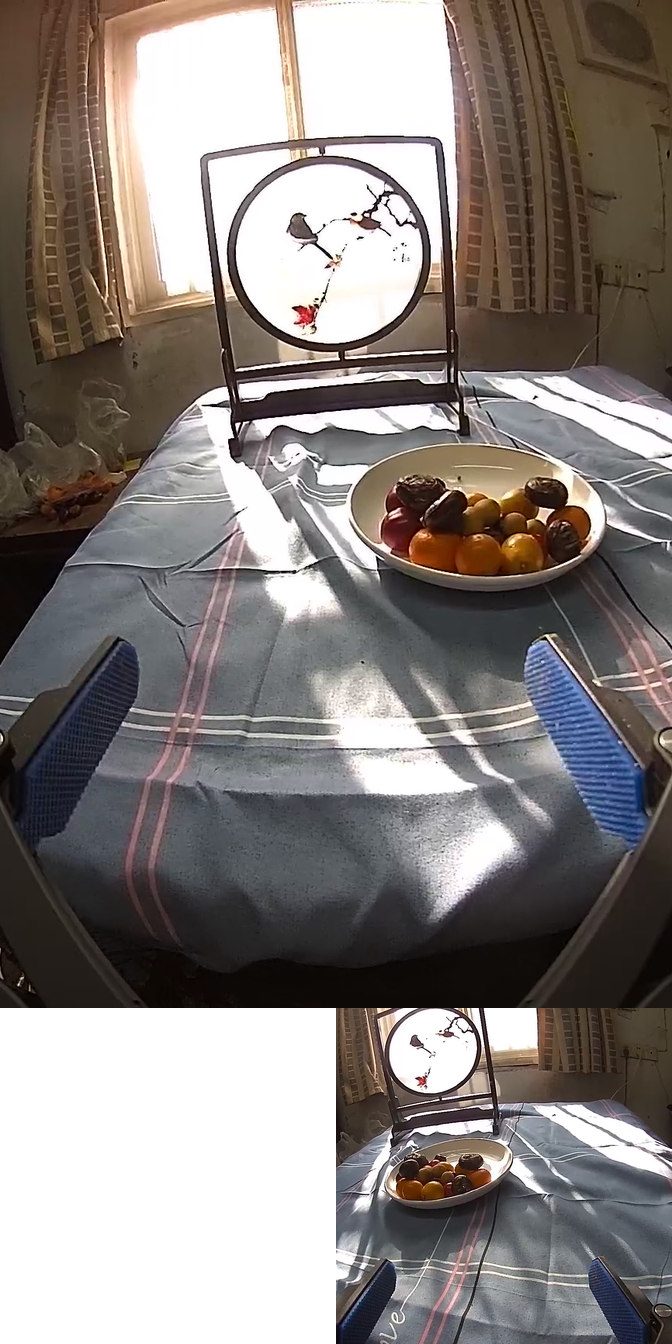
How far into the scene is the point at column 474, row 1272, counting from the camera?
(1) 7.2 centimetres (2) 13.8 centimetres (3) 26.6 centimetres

(3)

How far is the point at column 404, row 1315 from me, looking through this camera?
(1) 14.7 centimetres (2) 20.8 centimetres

(2)

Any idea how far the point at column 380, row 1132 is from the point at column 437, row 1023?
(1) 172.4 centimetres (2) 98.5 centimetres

(2)

